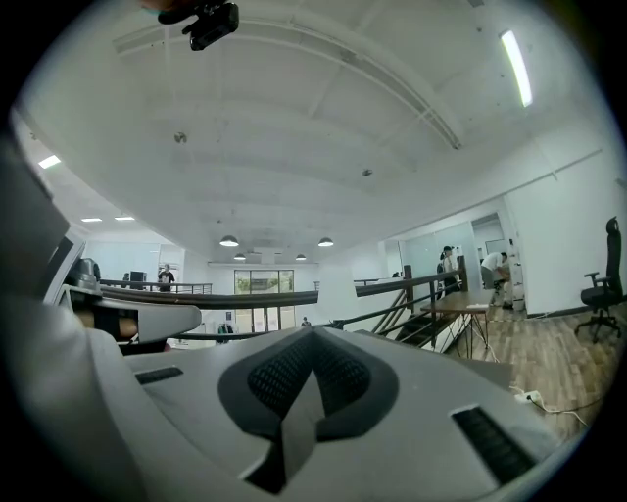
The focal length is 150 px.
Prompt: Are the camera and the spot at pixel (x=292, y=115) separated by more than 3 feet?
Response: Yes

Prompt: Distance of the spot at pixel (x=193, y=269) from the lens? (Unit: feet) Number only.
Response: 15.6

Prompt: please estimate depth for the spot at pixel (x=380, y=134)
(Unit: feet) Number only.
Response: 7.4

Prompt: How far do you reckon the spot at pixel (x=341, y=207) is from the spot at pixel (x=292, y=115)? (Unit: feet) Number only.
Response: 11.2

